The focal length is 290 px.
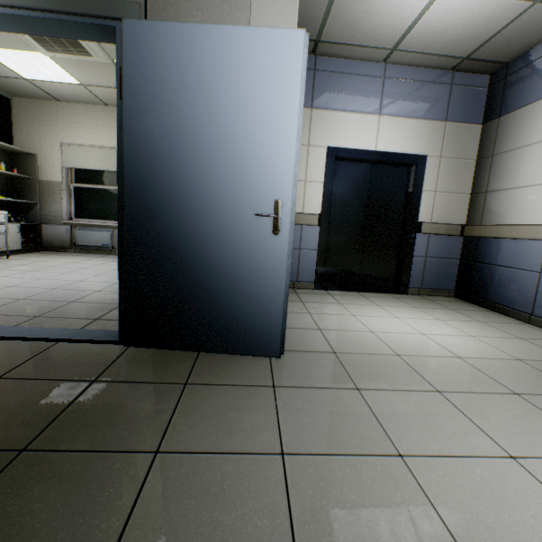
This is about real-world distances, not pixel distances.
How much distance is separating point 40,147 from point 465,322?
864 cm

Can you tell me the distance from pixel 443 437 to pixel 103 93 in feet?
24.1

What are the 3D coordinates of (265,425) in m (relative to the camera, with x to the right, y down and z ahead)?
(-0.03, 0.72, 1.34)

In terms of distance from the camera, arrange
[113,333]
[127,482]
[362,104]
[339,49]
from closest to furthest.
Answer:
[127,482] < [113,333] < [339,49] < [362,104]

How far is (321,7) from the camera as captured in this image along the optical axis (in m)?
3.11

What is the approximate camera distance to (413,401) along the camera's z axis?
1620mm

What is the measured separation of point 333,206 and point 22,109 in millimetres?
7091

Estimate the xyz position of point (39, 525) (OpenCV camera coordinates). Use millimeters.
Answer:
(-679, 746, 847)

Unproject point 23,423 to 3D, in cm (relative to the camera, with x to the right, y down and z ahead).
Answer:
(-107, 66, 125)

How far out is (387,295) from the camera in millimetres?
4387

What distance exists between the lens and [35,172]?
629 cm

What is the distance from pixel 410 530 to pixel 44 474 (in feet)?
4.07

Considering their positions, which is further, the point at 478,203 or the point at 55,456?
the point at 478,203

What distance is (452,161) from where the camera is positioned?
14.1 ft

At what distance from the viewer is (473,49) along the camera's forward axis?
143 inches

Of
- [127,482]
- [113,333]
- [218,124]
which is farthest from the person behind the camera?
[113,333]

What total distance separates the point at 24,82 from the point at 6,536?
7.43 meters

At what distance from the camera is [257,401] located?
4.99 ft

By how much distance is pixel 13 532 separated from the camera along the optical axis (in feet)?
2.70

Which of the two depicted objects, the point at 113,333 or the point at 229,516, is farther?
the point at 113,333

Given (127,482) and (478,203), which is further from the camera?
(478,203)

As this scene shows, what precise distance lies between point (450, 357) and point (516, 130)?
3340mm

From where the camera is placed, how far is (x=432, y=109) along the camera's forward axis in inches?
165
